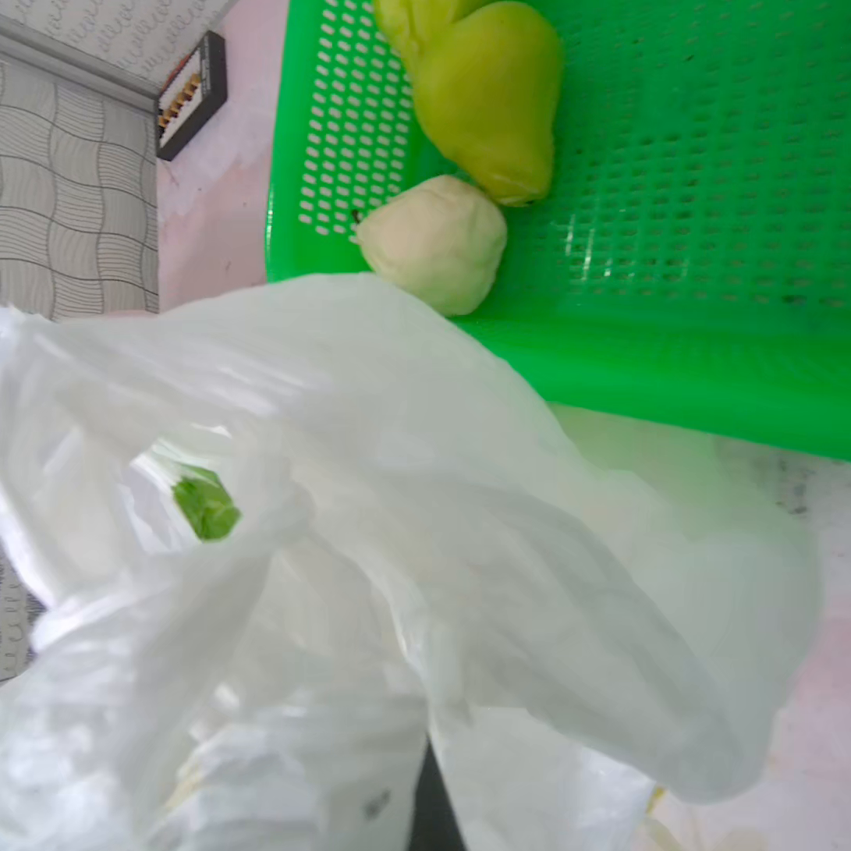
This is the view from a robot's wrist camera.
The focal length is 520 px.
Operator: If the camera rolled a half turn around its lens axis, which side of the image would the green basket at [821, 255] be on, left or right?
Robot: left
Operator: In a horizontally flipped, selfie-style version of this photo, is the green basket at [821, 255] on the right or left?
Robot: left
